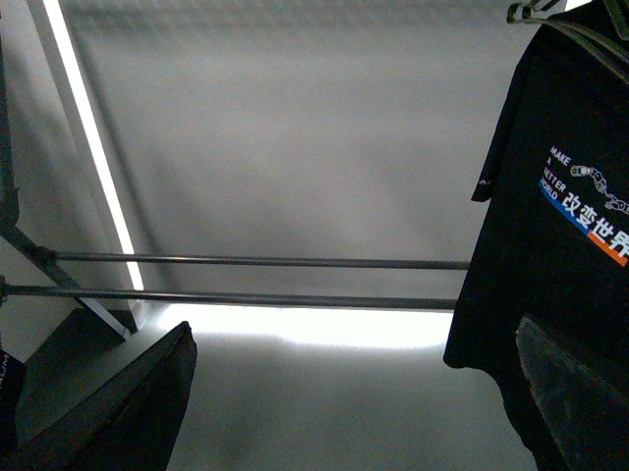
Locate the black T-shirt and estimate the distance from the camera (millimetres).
[561, 226], 581 mm

